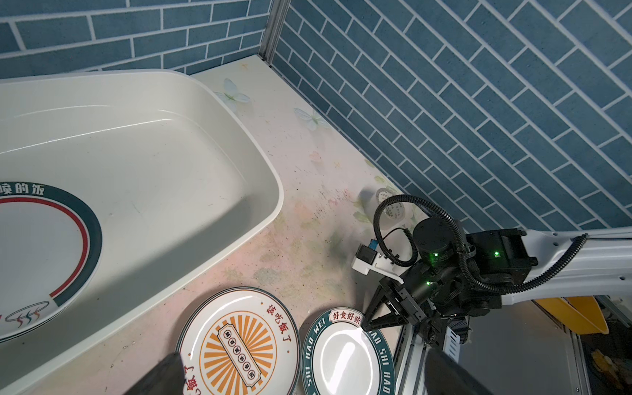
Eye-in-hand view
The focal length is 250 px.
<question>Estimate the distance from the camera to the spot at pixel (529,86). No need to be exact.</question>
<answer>572 millimetres</answer>
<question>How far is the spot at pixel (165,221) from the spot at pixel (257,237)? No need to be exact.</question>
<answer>153 millimetres</answer>
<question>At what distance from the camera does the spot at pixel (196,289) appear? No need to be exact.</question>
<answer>358 millimetres</answer>
